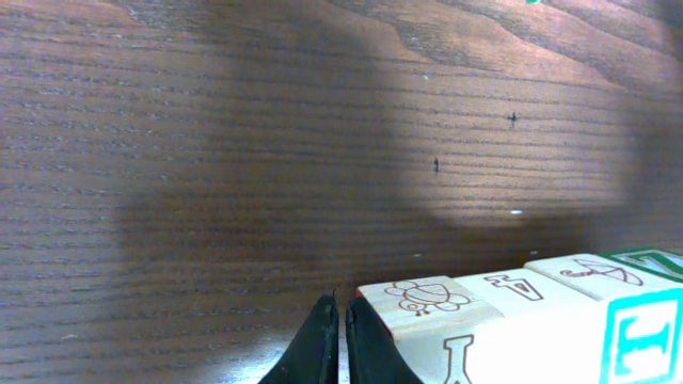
The spot at [339, 276] has a depth from the camera of 110mm.
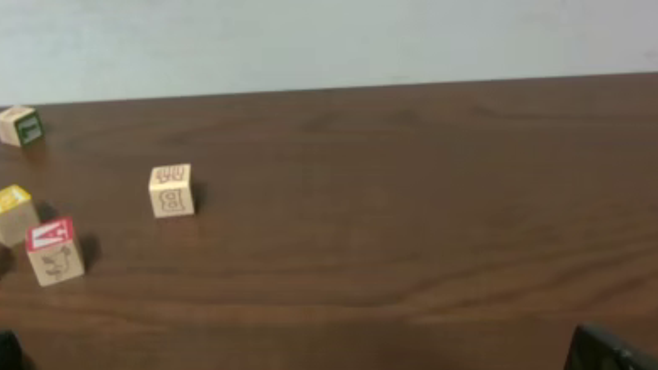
The spot at [26, 220] has a depth from the camera of 388mm.
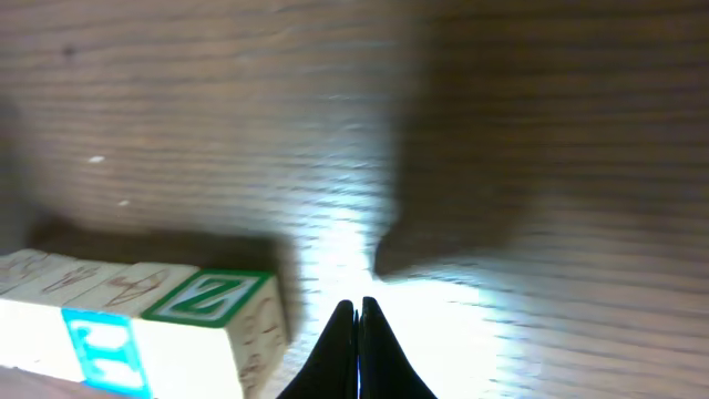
The spot at [253, 196] has a depth from the camera of 112mm.
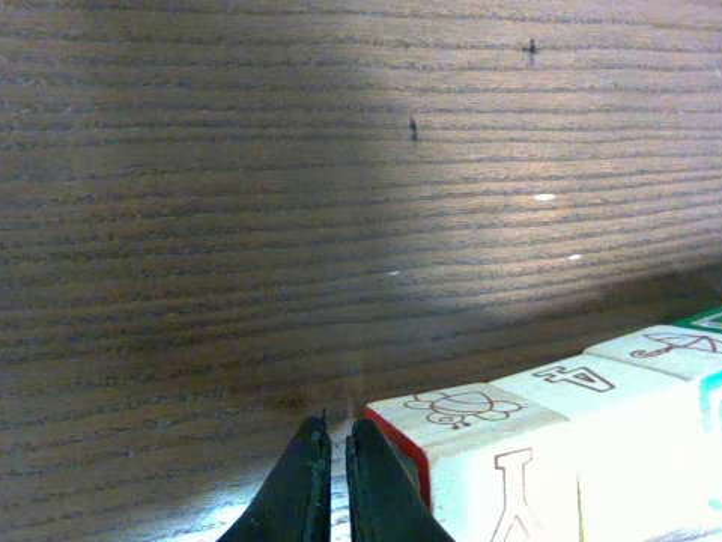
The spot at [491, 134] has a depth from the camera of 116mm.
